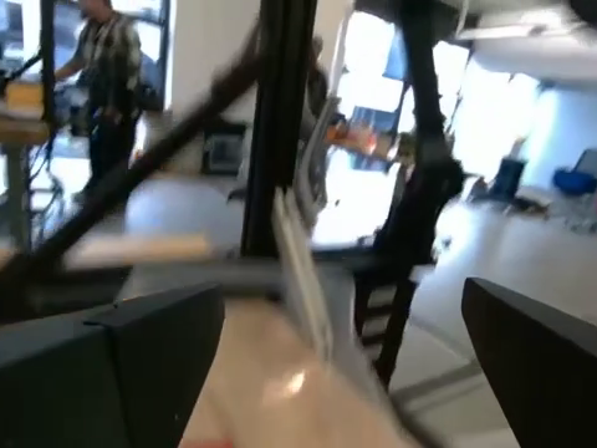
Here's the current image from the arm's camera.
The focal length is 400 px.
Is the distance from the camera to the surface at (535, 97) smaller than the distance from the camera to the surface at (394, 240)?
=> No.
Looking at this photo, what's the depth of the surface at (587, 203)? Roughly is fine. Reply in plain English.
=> Measured from the camera, the surface at (587, 203) is 13ft away.
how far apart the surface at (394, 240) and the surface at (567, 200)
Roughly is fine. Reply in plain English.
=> From the surface at (394, 240) to the surface at (567, 200) it is 15ft.
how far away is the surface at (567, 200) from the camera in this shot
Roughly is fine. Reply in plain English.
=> The depth at the surface at (567, 200) is 13ft.
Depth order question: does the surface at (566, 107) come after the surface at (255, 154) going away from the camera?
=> Yes.
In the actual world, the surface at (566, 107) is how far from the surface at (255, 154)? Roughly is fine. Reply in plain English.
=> The Euclidean distance from the surface at (566, 107) to the surface at (255, 154) measures 15ft.
